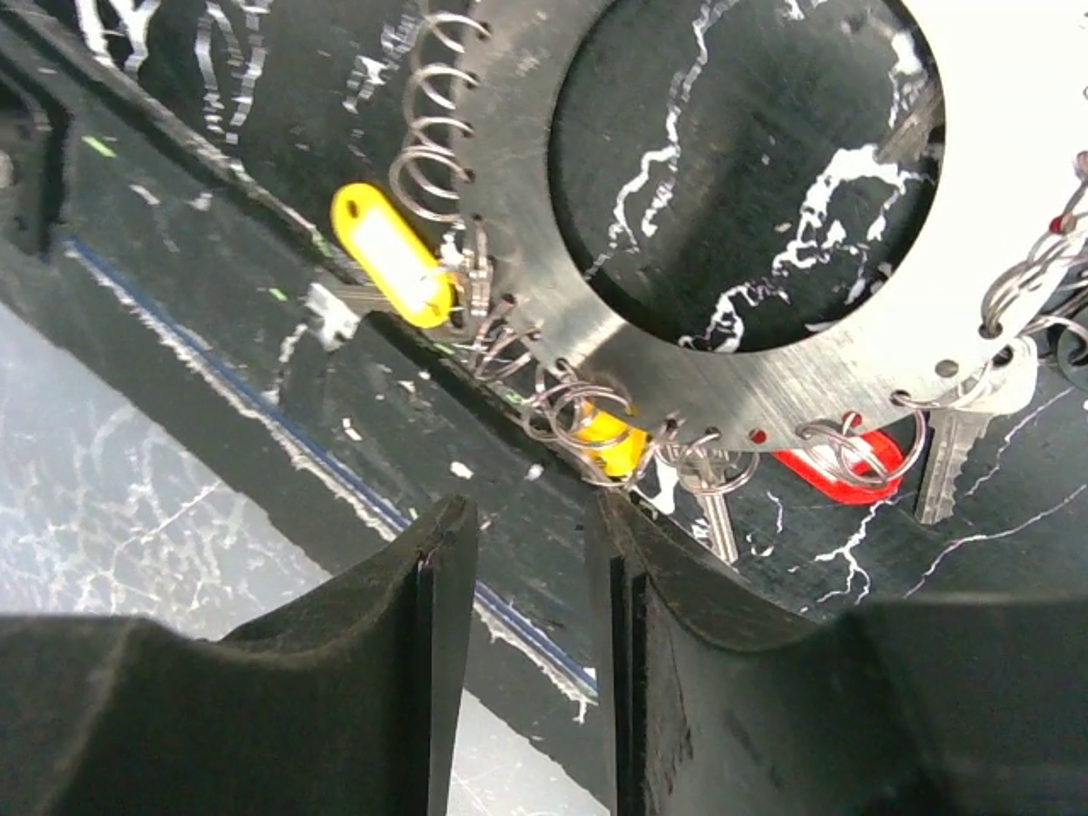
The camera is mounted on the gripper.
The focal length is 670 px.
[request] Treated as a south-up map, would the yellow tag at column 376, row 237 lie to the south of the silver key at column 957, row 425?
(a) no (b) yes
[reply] (b) yes
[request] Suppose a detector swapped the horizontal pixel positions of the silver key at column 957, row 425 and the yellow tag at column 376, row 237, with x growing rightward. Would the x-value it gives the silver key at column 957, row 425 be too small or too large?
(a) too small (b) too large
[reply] (a) too small
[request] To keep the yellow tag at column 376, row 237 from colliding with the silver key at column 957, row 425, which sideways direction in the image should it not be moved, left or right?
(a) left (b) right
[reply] (b) right
